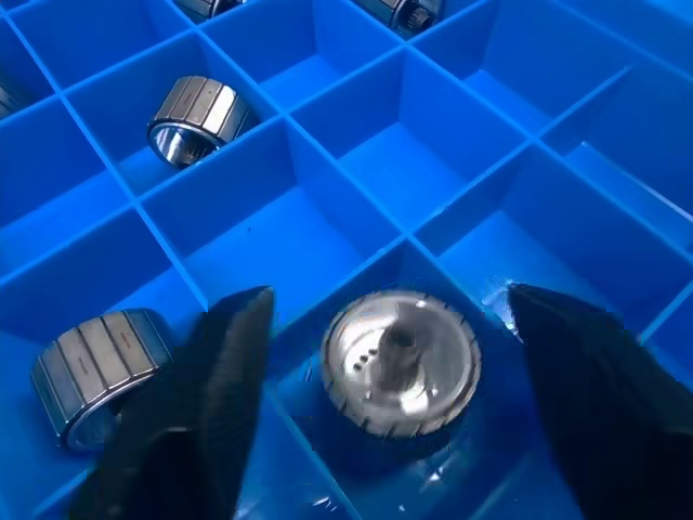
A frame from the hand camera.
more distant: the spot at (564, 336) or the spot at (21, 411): the spot at (21, 411)
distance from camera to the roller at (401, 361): 85 millimeters
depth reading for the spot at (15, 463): 93 millimeters
